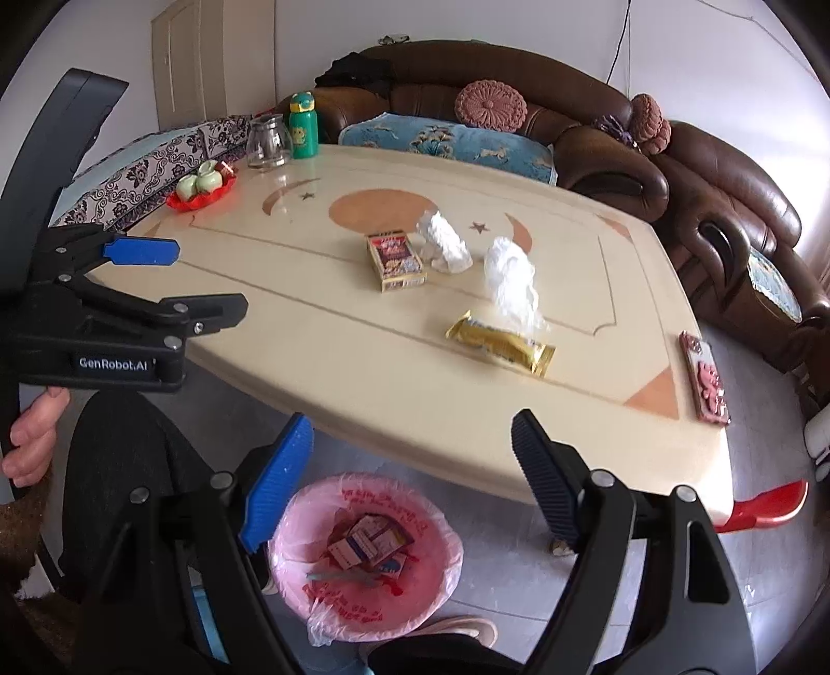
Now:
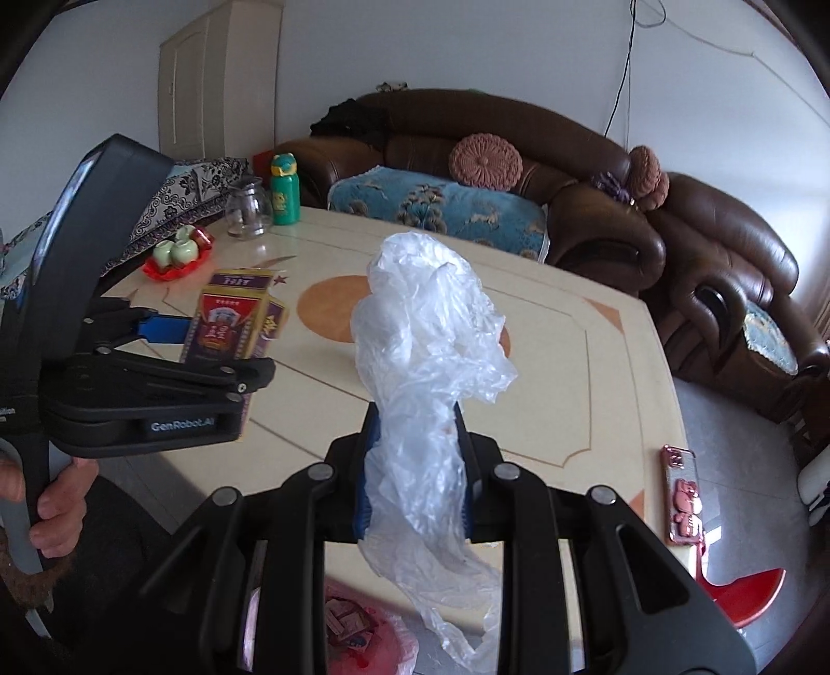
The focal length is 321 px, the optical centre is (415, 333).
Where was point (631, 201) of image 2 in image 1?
[633, 144]
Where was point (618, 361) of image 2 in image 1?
[631, 263]
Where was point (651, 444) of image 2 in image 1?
[670, 330]
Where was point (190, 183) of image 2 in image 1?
[197, 141]
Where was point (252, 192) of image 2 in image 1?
[273, 126]
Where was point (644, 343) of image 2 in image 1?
[653, 254]
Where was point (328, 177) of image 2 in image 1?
[337, 122]
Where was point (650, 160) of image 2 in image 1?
[652, 107]
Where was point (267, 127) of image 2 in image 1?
[269, 86]
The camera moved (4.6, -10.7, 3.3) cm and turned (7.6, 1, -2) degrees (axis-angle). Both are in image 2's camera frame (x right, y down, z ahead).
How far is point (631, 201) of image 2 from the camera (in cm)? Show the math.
Match in image 1: (633, 144)
Lens distortion: too large to triangulate
Depth by eye ≈ 118.3 cm
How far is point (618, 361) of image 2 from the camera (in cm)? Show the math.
Match in image 1: (631, 263)
Lens distortion: too large to triangulate
Depth by eye ≈ 50.7 cm
